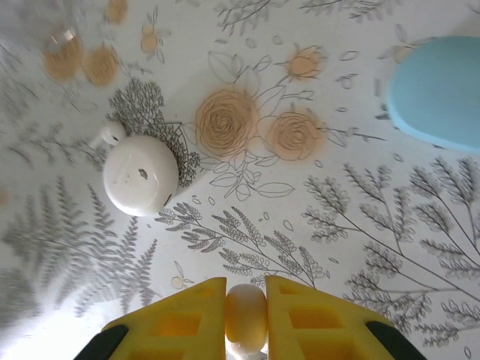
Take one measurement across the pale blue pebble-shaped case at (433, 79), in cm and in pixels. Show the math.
True size ≈ 4.1 cm
Opposite edges: (433, 39), (433, 144)
Size in the image = 144 - 39 = 105 px
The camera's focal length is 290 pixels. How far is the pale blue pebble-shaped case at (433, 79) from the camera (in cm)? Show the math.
Depth = focal length × true size / size in the image = 290 × 4.1 / 105 = 11.3 cm
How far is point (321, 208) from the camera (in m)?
0.154
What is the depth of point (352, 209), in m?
0.148
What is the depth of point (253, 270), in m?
0.167
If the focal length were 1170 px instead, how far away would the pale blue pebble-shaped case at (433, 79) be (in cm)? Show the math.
Depth = focal length × true size / size in the image = 1170 × 4.1 / 105 = 45.7 cm
